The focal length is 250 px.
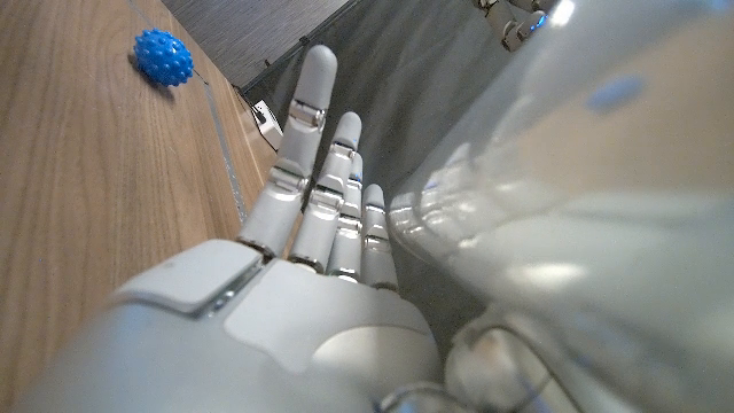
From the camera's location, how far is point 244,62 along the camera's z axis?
112.4cm

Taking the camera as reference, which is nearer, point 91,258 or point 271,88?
point 91,258

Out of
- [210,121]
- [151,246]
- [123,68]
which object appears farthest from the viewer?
[210,121]

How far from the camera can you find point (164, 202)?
0.25 m

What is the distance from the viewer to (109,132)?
240mm

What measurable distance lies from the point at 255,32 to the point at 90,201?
1.17 m

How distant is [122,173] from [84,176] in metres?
0.04

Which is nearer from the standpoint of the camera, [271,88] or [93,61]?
[93,61]

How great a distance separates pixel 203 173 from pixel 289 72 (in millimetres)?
605

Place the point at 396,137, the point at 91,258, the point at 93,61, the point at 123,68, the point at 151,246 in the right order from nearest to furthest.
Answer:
1. the point at 91,258
2. the point at 151,246
3. the point at 93,61
4. the point at 123,68
5. the point at 396,137

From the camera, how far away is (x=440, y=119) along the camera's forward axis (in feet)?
2.17

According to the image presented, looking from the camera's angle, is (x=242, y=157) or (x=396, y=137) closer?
(x=242, y=157)

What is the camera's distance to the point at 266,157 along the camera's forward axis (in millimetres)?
664

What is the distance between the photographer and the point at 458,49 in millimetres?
713

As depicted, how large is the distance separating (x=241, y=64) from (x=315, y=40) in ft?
1.65

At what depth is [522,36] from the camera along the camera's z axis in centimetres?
25.2

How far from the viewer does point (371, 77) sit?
2.459 ft

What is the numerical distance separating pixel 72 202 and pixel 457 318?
0.52 metres

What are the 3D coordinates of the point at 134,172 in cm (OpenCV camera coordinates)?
(-22.2, -3.7, 23.9)

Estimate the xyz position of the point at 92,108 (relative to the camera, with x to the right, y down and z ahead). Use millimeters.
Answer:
(-260, -92, 237)

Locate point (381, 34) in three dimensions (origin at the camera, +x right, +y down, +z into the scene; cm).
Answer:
(3.1, -51.5, 78.7)

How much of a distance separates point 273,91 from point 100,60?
1.883 ft

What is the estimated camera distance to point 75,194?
17.7cm
